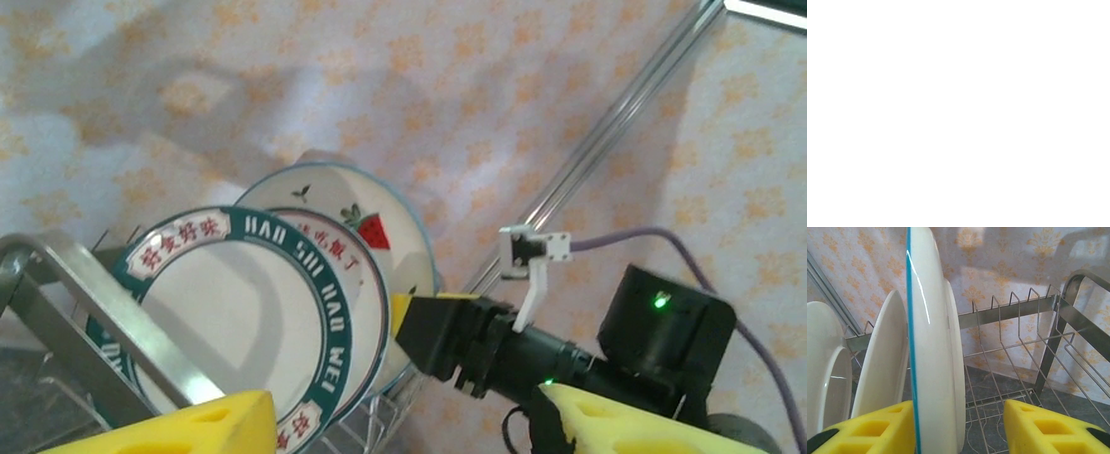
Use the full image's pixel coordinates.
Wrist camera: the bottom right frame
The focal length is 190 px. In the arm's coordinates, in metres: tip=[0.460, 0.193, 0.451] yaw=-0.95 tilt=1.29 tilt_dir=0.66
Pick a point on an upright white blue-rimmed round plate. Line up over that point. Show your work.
Upright white blue-rimmed round plate: pixel (932, 345)
Spot straight below the gripper: (961, 408)
Offset right in the picture ≈ -0.005 m
Offset up in the picture ≈ 0.002 m
Picture right, in the arm's axes = (cos(yaw), sin(yaw)) = (cos(-0.95), sin(-0.95)) = (0.582, -0.813)
Picture up, in the arm's axes = (-sin(yaw), cos(yaw)) = (0.813, 0.582)
Move = offset right × picture right + offset up × picture up = -0.005 × (0.582, -0.813) + 0.002 × (0.813, 0.582) = (-0.001, 0.005) m
Goal = tip + move = (0.460, 0.193) + (-0.001, 0.005) = (0.459, 0.198) m
Length of the move = √((-0.001)² + 0.005²) = 0.005 m
Lined up to begin with (within 0.02 m)? 0.005 < 0.02, so yes
